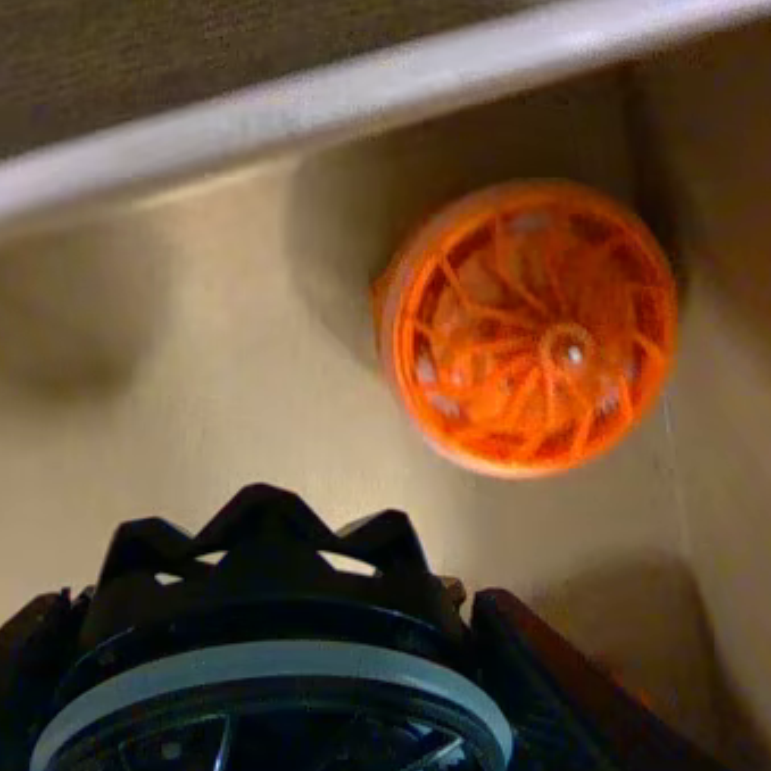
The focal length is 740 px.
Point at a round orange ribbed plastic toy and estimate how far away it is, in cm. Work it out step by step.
Pixel: (528, 287)
Edge pixels: (397, 393), (665, 258)
Size in the image = √((665 − 397)² + (393 − 258)²) = 300 px
Physical size ≈ 5.1 cm
Distance from the camera = focal length × physical size ÷ size in the image = 740 × 5.1 ÷ 300 = 12.6 cm
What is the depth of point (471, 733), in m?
0.078
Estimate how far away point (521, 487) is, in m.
0.161
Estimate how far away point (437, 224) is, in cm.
12.8
